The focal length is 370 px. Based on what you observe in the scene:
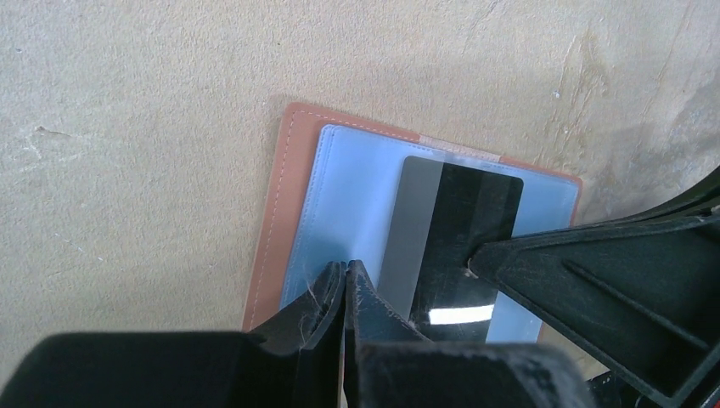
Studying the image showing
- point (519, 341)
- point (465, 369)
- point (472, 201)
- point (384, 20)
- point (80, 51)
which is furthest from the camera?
point (519, 341)

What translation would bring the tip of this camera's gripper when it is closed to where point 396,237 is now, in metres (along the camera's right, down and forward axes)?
(0.021, -0.012, 0.011)

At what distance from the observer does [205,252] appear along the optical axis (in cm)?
13.8

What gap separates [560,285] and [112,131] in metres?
0.17

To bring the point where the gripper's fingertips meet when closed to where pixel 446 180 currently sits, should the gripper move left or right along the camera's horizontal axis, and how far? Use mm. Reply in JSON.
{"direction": "right", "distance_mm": 43}

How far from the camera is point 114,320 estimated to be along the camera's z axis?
0.13 meters

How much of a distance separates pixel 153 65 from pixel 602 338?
0.617 ft

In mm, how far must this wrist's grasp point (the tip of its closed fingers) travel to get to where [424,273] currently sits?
39

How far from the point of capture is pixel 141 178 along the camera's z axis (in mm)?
127

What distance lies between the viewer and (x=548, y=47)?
174 millimetres

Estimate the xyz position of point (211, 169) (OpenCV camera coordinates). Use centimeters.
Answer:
(-5.7, -1.4, 13.4)

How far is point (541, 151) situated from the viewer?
0.601ft

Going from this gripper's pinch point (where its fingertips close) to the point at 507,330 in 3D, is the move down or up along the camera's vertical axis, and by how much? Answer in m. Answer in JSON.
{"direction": "down", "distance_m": 0.040}

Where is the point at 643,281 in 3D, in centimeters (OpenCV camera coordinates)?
(10.1, 2.7, 13.1)

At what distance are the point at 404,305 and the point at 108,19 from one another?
0.506ft

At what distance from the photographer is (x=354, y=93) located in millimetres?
147

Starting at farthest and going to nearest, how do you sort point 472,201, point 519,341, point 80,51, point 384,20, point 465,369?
point 519,341 > point 472,201 > point 384,20 > point 80,51 > point 465,369

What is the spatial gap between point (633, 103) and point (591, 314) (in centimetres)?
13.1

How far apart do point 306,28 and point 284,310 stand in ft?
0.34

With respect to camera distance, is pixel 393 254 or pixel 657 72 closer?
pixel 393 254

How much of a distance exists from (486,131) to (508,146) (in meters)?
0.01

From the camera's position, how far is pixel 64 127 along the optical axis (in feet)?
0.38

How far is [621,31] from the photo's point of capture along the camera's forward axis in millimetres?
187

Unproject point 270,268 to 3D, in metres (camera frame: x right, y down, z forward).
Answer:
(-0.038, 0.024, 0.147)

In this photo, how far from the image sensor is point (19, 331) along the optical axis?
0.404 feet

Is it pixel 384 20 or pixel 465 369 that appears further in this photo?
pixel 384 20

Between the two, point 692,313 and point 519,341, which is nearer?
point 692,313
